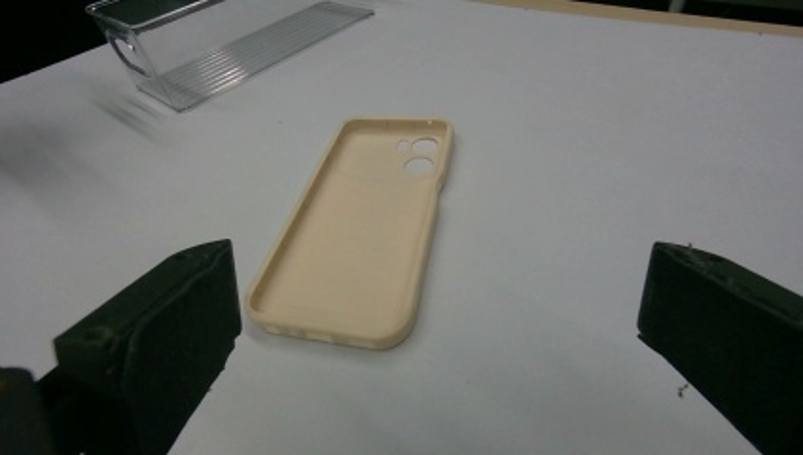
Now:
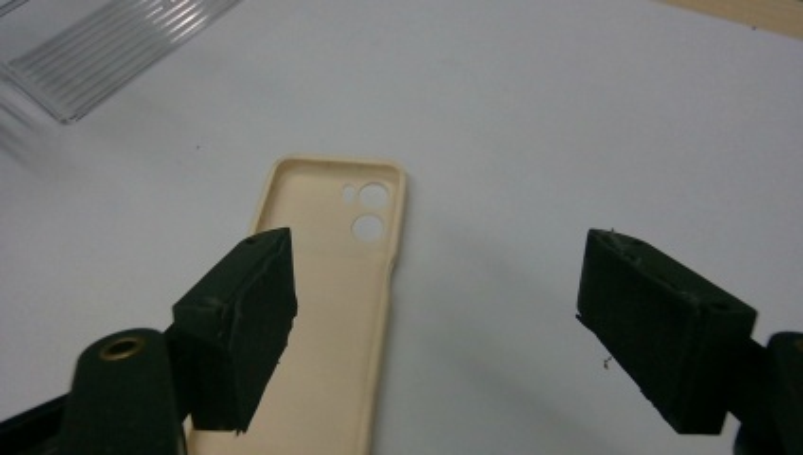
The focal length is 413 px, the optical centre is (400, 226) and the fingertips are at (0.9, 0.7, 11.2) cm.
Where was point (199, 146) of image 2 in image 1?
[281, 122]
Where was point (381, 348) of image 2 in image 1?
[427, 241]
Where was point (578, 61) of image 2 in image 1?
[606, 62]
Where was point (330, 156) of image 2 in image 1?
[389, 117]
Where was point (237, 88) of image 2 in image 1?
[316, 86]
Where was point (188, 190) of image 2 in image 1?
[269, 147]
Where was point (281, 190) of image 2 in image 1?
[345, 144]
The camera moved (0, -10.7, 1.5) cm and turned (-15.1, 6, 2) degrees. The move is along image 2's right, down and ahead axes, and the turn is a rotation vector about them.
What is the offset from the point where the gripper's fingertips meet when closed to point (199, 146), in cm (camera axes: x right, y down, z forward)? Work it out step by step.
Same point in image 1: (281, 122)
Lens distortion: small
Without the rotation = (281, 122) rotated by (15.1, -6, -2) degrees = (209, -6)
Disparity in y = -6 − 146 = -152 px
Pixels from centre = -6 − 226 = -232 px
Depth = (focal length × move down − pixels from centre × move ahead) / disparity = (413 × (-10.7) − (-232) × 1.5) / (-152) = (-4419.1 − (-348)) / (-152) = -4071.1 / (-152) = 26.8 cm
Right of the camera = (x − centre x) × depth / focal length = (199 − 400) × 26.8 / 413 = -13.0 cm
Down from the camera = (y − centre y) × depth / focal length = (146 − 226) × 26.8 / 413 = -5.2 cm
Offset = (right, down, depth) − fingertips = (-13.0, -5.2, 26.8) − (0.9, 0.7, 11.2) = (-13.9, -5.9, 15.6) cm
Would closing now pinch that exact spot? no
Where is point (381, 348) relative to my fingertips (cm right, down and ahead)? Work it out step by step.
Same point in image 1: (427, 241)
Lens distortion: small
Without the rotation = (427, 241) rotated by (15.1, -6, -2) degrees = (382, 130)
Disparity in y = 130 − 348 = -218 px
Pixels from centre = 130 − 226 = -96 px
Depth = (focal length × move down − pixels from centre × move ahead) / disparity = (413 × (-10.7) − (-96) × 1.5) / (-218) = (-4419.1 − (-144)) / (-218) = -4275.1 / (-218) = 19.6 cm
Right of the camera = (x − centre x) × depth / focal length = (381 − 400) × 19.6 / 413 = -0.9 cm
Down from the camera = (y − centre y) × depth / focal length = (348 − 226) × 19.6 / 413 = 5.8 cm
Offset = (right, down, depth) − fingertips = (-0.9, 5.8, 19.6) − (0.9, 0.7, 11.2) = (-1.8, 5.1, 8.4) cm
Would closing now pinch that exact spot? no
